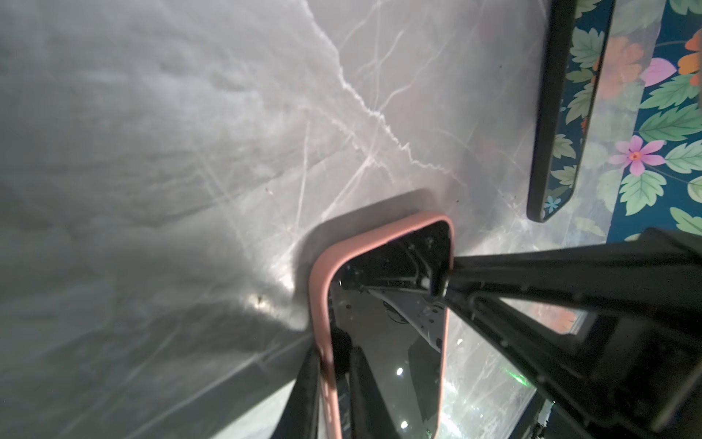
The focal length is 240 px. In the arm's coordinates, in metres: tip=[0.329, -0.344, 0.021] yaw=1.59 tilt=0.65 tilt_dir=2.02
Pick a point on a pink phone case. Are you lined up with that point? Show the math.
Pink phone case: pixel (342, 252)
Going straight down, the gripper lands at: (334, 363)
Offset right in the picture ≈ 0.004 m
Offset up in the picture ≈ 0.041 m
Picture right, in the arm's axes = (cos(yaw), sin(yaw)) = (cos(1.59), sin(1.59)) = (-0.019, 1.000)
Picture up, in the arm's axes = (-sin(yaw), cos(yaw)) = (-1.000, -0.019)
Move = offset right · picture right + offset up · picture up = 0.004 · (-0.019, 1.000) + 0.041 · (-1.000, -0.019) = (-0.041, 0.003) m
Goal = tip + move = (0.329, -0.344) + (-0.041, 0.003) = (0.288, -0.341) m
Length of the move = √((-0.041)² + 0.003²) = 0.041 m
Lined up (within 0.02 m)? 0.041 ≥ 0.02, so no
